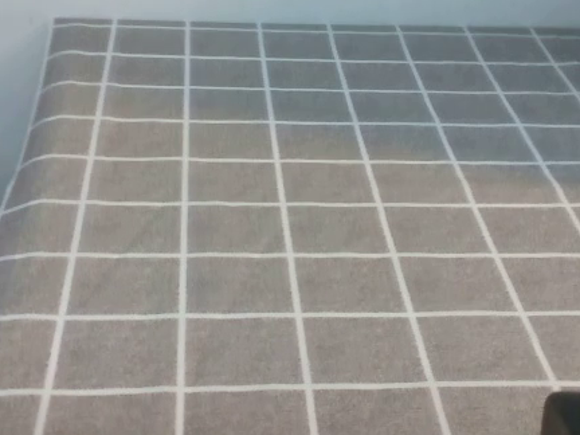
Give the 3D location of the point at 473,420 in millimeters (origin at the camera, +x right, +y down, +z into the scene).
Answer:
(73, 81, 322)

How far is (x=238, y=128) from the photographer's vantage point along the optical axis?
504 millimetres

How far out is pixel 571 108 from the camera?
0.553 metres

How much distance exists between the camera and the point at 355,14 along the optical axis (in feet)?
2.104

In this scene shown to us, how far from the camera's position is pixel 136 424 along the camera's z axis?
310mm

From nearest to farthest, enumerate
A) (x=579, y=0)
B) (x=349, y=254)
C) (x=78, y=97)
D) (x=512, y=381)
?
(x=512, y=381)
(x=349, y=254)
(x=78, y=97)
(x=579, y=0)

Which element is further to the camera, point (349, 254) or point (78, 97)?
point (78, 97)

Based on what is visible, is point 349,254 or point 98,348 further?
point 349,254

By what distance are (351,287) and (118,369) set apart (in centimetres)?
11.6

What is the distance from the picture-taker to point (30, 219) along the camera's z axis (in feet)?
1.358

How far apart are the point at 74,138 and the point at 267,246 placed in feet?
0.493

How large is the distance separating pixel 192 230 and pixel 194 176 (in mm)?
51

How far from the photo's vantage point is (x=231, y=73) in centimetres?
56.5

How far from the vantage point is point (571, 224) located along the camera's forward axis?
440 millimetres

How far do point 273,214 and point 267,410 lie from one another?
5.34 inches

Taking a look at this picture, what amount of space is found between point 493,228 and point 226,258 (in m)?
0.144

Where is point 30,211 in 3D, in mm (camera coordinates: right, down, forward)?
(-134, -3, 420)

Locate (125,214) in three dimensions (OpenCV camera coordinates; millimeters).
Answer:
(-86, -2, 423)

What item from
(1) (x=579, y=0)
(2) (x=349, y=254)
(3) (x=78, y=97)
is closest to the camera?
(2) (x=349, y=254)

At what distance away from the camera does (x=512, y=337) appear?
363 mm

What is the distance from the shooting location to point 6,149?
67.5 cm

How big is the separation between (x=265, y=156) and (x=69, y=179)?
112 millimetres

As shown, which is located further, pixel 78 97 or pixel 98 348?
pixel 78 97
